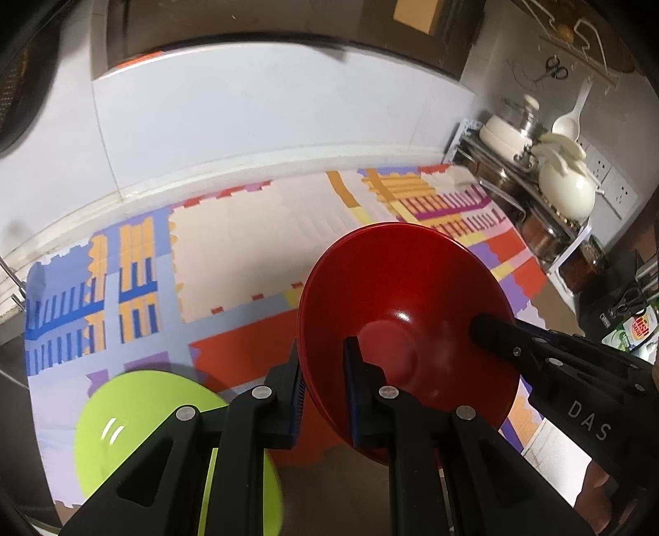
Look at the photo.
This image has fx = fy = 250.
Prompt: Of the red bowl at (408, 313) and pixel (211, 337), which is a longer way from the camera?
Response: Pixel (211, 337).

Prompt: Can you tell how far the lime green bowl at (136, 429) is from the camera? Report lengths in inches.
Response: 6.0 inches.

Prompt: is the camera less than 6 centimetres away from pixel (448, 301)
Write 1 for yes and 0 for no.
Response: 0

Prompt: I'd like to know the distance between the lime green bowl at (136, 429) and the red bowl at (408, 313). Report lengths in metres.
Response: 0.253 metres.

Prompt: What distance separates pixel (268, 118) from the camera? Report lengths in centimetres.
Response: 31.0 centimetres.

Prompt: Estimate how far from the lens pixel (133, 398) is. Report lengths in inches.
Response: 6.4 inches.

